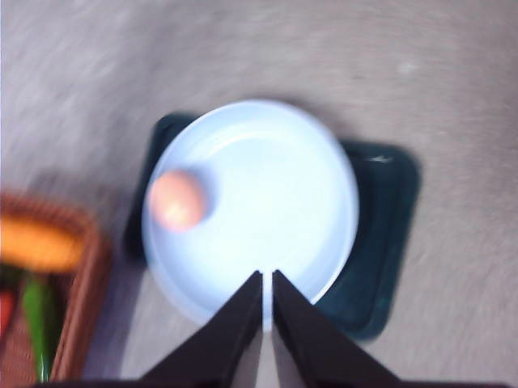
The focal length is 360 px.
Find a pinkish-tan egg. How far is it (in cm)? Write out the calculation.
Location: (176, 197)
Endpoints: (173, 171), (181, 231)
Size in pixels = √((181 - 173)² + (231 - 171)²) = 61 px
Physical size ≈ 5.5 cm
Depth = focal length × physical size / size in pixels = 360 × 5.5 / 61 = 32.5 cm
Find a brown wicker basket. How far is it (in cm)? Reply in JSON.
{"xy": [82, 288], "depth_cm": 32.5}
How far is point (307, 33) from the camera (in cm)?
34.5
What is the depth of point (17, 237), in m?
0.374
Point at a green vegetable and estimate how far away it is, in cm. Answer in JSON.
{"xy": [40, 303], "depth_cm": 36.8}
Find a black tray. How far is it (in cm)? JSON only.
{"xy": [357, 302], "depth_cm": 29.4}
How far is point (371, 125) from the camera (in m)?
0.313
